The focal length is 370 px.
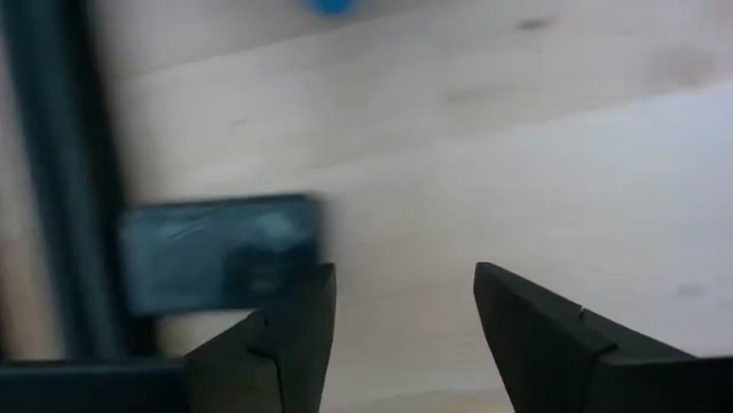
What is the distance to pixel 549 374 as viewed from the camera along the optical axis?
0.07m

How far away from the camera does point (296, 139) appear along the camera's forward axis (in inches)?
5.10

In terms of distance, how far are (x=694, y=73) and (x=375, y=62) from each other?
11.0 cm

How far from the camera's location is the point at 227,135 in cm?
13.0

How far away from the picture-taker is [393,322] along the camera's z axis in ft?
0.42

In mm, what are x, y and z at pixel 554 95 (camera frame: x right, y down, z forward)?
(64, -40, 127)

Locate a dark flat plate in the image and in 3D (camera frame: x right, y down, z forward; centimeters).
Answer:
(218, 252), at (-4.8, 1.3, 11.7)

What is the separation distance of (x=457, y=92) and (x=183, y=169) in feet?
0.33

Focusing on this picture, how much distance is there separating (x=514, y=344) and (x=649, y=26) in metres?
0.12

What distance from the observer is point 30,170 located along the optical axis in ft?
0.38

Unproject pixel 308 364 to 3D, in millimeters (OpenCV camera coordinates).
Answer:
(-13, 32, 76)

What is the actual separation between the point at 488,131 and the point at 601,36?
0.168ft

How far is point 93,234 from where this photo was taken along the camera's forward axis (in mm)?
114

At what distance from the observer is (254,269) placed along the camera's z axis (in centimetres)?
11.6

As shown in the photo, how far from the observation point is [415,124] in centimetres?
12.9
